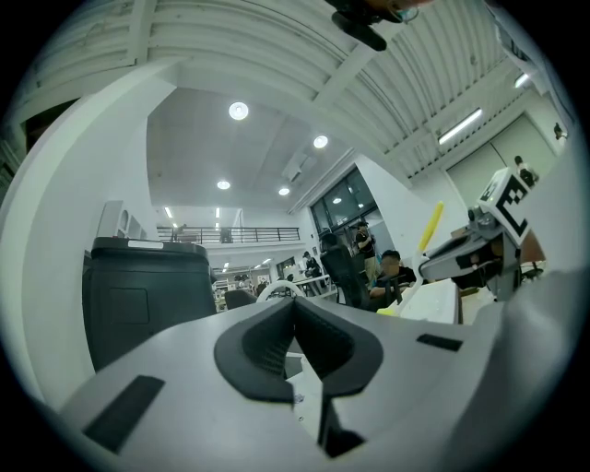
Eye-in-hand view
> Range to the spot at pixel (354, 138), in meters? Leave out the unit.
1.64
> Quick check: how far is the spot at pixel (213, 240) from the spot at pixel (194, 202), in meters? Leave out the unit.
1.87
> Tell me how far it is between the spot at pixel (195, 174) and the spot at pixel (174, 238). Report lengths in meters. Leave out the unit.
2.64
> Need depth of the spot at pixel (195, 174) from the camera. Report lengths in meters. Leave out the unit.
4.28
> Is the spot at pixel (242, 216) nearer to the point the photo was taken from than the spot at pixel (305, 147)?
no
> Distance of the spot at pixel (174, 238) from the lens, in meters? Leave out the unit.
4.56
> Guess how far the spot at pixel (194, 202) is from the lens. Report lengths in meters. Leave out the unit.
5.20
